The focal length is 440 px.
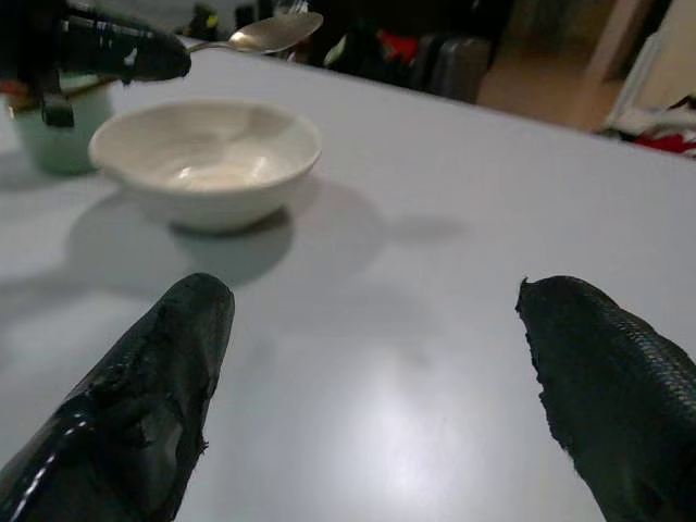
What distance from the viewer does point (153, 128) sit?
13.58 inches

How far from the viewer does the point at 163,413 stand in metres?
0.065

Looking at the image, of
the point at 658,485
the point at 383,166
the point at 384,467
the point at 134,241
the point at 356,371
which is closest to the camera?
the point at 658,485

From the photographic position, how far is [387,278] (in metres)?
0.304

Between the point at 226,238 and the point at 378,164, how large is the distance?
18.0cm

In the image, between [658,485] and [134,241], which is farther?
[134,241]

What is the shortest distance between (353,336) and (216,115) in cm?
22.7

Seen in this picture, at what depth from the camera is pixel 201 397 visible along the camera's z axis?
80mm

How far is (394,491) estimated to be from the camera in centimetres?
19.1

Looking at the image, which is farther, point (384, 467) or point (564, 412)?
point (384, 467)

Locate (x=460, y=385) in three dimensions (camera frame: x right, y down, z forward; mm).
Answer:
(61, 69, 237)

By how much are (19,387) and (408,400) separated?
196 millimetres

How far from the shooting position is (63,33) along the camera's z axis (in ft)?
0.686

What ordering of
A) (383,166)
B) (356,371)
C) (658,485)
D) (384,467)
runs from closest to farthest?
(658,485)
(384,467)
(356,371)
(383,166)

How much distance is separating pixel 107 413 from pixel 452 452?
182 mm

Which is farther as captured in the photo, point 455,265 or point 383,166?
point 383,166

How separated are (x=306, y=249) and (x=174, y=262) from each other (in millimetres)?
91

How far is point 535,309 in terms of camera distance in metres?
0.094

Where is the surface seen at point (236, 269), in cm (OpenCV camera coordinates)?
(-7.5, 0.8, 30.1)

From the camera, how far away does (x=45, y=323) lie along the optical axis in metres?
0.254

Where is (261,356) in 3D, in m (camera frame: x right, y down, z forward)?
(-0.047, 0.055, 0.244)

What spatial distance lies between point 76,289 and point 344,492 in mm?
206

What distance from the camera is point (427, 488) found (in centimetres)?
19.3
